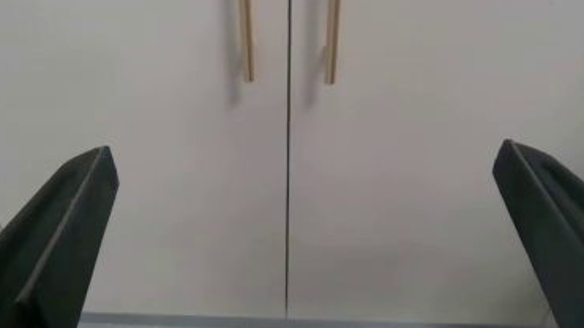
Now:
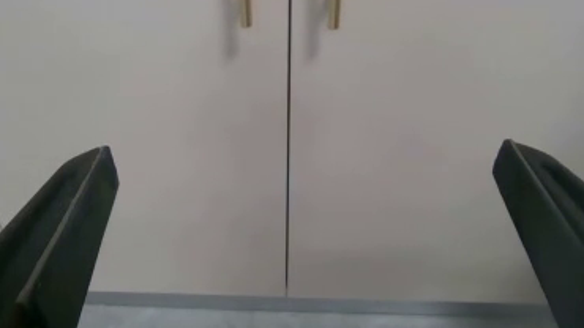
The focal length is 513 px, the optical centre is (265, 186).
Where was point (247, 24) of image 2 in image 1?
[249, 79]
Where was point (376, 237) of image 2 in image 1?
[371, 264]
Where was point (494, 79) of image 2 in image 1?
[481, 124]
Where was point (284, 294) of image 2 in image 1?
[285, 315]
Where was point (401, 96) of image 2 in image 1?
[394, 139]
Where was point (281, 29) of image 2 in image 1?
[281, 79]
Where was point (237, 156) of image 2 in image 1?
[239, 192]
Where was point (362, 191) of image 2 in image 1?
[357, 223]
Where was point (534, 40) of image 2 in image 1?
[517, 89]
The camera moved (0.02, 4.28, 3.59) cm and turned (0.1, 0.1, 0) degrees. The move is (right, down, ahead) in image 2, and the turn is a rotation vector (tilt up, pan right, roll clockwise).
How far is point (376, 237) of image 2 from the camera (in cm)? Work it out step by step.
Same point in image 1: (371, 264)
Lens distortion: small
Without the rotation = (371, 264) rotated by (-0.1, -0.1, 0) degrees = (370, 265)
Disparity in y = 265 − 237 = 28 px
Pixels from centre = 265 − 186 = 79 px
Depth = (focal length × move down − pixels from centre × move ahead) ÷ disparity = (513 × 4.28 − 79 × 3.59) ÷ 28 = (2195.64 − 283.61) ÷ 28 = 1912.03 ÷ 28 = 68.3 cm
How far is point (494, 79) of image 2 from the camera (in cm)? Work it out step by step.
Same point in image 1: (481, 124)
Lens distortion: small
Without the rotation = (481, 124) rotated by (-0.1, -0.1, 0) degrees = (480, 125)
Disparity in y = 125 − 79 = 46 px
Pixels from centre = 125 − 186 = -61 px
Depth = (focal length × move down − pixels from centre × move ahead) ÷ disparity = (513 × 4.28 − (-61) × 3.59) ÷ 46 = (2195.64 − (-218.99)) ÷ 46 = 2414.63 ÷ 46 = 52.5 cm
